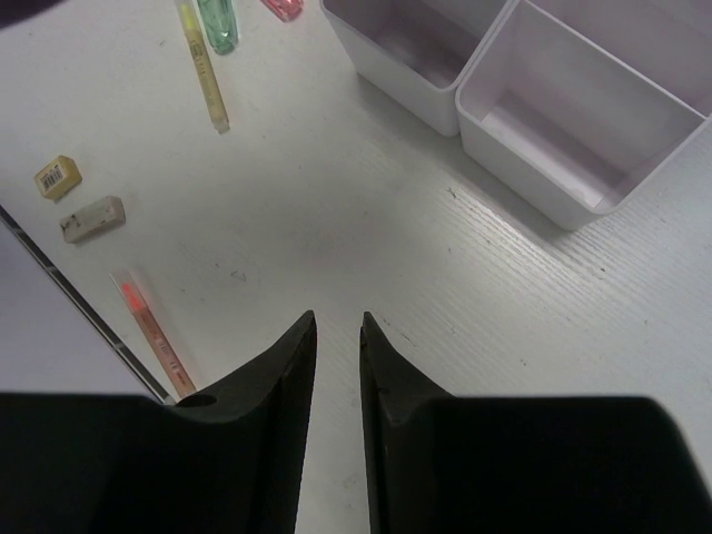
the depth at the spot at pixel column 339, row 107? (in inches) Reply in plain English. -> The spot at pixel column 339, row 107 appears at a camera distance of 12.0 in.
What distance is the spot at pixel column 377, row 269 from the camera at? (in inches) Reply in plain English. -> From where the picture was taken, the spot at pixel column 377, row 269 is about 11.6 in away.
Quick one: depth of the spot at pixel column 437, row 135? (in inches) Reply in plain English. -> The depth of the spot at pixel column 437, row 135 is 11.3 in.
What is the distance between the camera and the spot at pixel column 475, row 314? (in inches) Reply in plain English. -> The picture puts the spot at pixel column 475, row 314 at a depth of 10.9 in.
